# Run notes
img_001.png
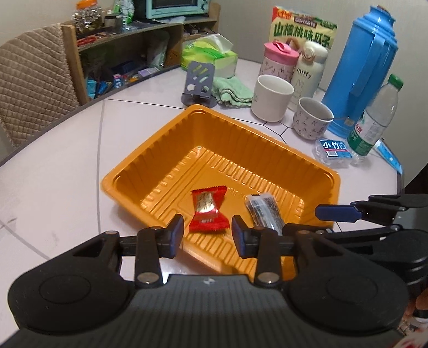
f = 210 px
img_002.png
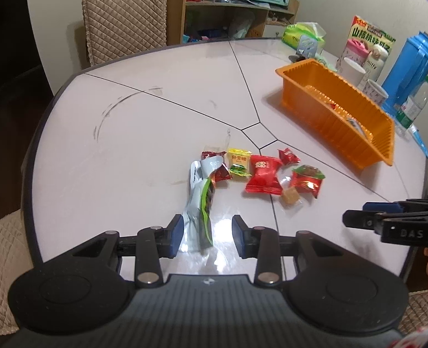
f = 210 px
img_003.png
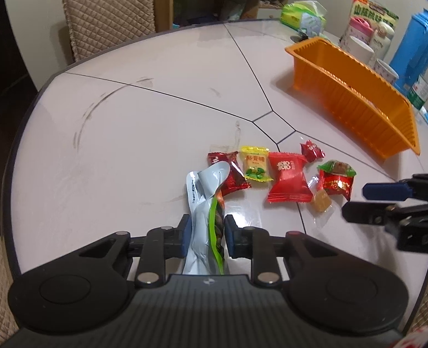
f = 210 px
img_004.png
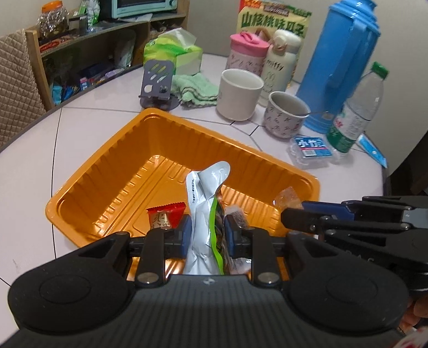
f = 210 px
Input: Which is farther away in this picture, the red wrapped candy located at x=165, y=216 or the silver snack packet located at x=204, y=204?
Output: red wrapped candy
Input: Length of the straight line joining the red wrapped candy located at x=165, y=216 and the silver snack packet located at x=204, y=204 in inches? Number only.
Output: 3.7
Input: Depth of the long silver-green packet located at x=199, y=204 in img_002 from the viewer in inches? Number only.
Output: 8.3
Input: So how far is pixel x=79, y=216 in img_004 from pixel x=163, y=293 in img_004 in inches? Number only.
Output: 8.2
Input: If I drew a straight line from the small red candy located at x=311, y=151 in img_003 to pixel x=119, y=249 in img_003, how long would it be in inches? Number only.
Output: 8.7
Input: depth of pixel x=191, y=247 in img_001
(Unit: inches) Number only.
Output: 7.6
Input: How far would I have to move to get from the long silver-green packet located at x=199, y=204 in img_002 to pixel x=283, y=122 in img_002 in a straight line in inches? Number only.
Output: 9.4
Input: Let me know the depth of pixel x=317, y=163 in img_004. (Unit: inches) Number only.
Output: 14.3
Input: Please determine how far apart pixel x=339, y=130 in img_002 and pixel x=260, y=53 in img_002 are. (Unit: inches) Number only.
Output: 14.3
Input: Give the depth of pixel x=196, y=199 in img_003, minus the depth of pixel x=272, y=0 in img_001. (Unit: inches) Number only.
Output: -24.0
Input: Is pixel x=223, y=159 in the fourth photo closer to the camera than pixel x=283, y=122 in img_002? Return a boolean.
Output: true
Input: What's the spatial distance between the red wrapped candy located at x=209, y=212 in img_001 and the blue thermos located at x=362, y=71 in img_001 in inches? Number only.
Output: 15.9
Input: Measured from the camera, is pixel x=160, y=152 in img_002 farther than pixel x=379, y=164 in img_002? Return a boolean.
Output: false
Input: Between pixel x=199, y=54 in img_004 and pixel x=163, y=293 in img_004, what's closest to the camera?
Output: pixel x=163, y=293 in img_004
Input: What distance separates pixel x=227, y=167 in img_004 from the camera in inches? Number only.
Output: 6.7
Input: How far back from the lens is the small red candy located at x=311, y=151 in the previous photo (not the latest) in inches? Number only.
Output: 8.7
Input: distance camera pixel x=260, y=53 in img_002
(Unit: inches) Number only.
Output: 20.8
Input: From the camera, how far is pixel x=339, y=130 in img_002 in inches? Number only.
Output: 12.4
